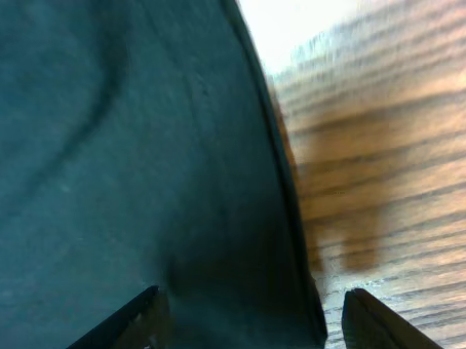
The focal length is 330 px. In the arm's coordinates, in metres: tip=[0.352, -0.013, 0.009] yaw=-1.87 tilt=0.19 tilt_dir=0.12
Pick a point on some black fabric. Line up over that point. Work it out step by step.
Black fabric: pixel (110, 184)
Where the gripper would land: (258, 276)
Error right in the picture ≈ -0.049 m
Error up in the picture ≈ 0.030 m
Picture right, in the arm's axes = (cos(yaw), sin(yaw)) = (cos(-1.87), sin(-1.87)) = (-0.295, -0.956)
Picture up, in the arm's axes = (-sin(yaw), cos(yaw)) = (0.956, -0.295)
Move = error right · picture right + error up · picture up = -0.049 · (-0.295, -0.956) + 0.030 · (0.956, -0.295) = (0.043, 0.038) m
New position = tip + move = (0.352, -0.013) + (0.043, 0.038) = (0.395, 0.025) m
Distance to move = √(0.043² + 0.038²) = 0.057 m
Lined up already (within 0.02 m)? 0.057 ≥ 0.02, so no
